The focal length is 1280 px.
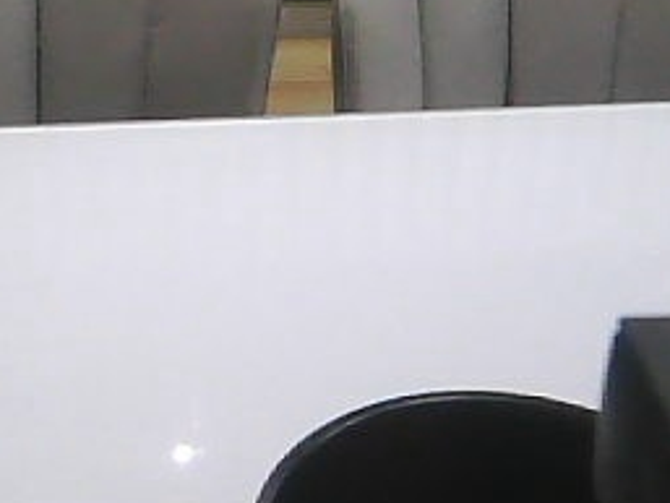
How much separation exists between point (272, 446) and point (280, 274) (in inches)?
6.53

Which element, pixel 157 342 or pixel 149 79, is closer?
pixel 157 342

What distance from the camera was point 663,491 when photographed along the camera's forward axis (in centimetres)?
9.6

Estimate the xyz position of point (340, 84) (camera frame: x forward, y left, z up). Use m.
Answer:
(1.311, -0.006, 0.172)

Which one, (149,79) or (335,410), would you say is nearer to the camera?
(335,410)

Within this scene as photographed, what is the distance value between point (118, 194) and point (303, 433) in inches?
10.94

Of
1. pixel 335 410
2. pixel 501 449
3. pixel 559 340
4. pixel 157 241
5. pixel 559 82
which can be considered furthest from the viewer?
pixel 559 82

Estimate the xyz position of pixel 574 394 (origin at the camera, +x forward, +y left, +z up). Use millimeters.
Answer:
(655, -118, -70)

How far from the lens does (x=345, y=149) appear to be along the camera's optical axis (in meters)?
0.915

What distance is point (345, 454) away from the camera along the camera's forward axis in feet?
1.515

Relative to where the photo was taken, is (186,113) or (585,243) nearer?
(585,243)

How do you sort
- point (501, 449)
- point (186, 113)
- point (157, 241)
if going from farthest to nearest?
point (186, 113), point (157, 241), point (501, 449)

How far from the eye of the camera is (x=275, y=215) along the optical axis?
81.2cm

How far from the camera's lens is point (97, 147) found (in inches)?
35.11

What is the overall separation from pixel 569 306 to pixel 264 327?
0.576 feet

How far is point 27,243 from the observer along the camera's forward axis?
0.758 m

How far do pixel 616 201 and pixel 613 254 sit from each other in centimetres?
8.1

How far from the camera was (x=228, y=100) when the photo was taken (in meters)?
1.313

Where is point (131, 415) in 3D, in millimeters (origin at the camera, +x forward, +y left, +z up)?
(611, 95, -76)

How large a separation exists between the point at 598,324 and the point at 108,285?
272mm

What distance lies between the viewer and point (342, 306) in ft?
2.356

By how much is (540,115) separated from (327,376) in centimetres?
42.2

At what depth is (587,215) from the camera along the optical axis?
2.761ft
